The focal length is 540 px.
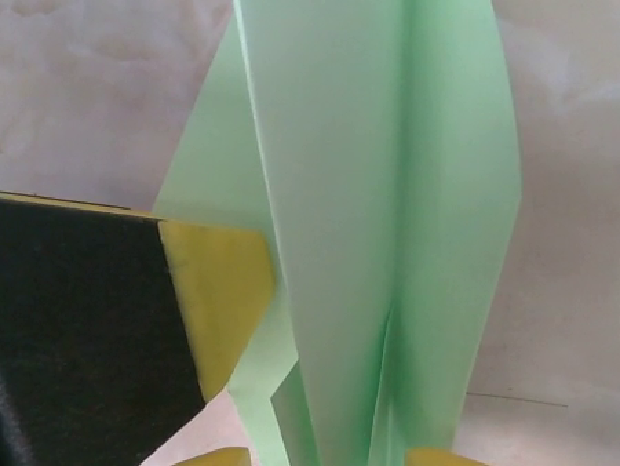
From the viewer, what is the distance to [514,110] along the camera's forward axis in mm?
116

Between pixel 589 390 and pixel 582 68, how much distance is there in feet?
0.22

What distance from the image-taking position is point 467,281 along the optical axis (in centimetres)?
11.6

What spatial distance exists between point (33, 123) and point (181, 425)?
0.12 metres

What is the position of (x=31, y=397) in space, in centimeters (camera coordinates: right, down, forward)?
(-4.0, 2.4, 7.7)

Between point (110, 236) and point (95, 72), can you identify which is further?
point (95, 72)

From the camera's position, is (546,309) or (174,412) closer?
(174,412)

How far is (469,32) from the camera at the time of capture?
11.6 centimetres

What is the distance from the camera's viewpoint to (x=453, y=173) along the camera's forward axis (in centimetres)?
11.7

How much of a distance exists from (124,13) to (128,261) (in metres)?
0.10

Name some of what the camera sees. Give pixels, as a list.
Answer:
- paper plane [339, 139]

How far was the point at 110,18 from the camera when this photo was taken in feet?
0.52

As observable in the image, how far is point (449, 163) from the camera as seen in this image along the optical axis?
117 millimetres

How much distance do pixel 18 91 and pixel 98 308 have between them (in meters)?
0.12

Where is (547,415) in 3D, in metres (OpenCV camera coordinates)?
(0.051, 0.039, 0.112)

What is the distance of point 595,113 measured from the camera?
0.11 metres

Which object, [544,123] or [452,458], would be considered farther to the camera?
[544,123]

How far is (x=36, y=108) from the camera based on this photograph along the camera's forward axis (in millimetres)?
169
